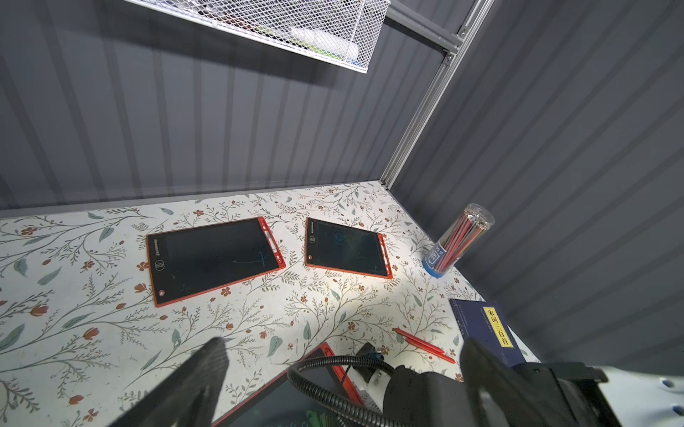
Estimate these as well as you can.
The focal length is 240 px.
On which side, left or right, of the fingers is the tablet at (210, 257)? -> Confirmed: left.
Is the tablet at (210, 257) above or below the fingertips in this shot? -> The tablet at (210, 257) appears above the fingertips in the shot.
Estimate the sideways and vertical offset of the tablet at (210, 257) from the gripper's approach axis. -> Shift 25.2cm left and 19.1cm down.
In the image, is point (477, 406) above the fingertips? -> No.
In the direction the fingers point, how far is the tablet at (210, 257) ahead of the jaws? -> Around 31.2cm forward.
